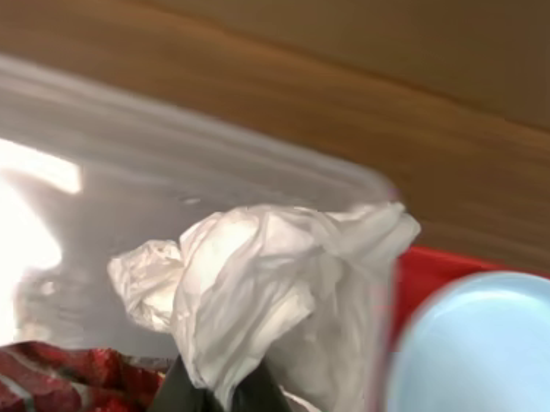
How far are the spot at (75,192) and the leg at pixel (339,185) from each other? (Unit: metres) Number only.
No leg in this image.
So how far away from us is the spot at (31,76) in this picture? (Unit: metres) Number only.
0.206
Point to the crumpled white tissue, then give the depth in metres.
(261,290), 0.083 m
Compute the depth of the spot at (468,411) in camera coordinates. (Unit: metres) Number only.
0.319
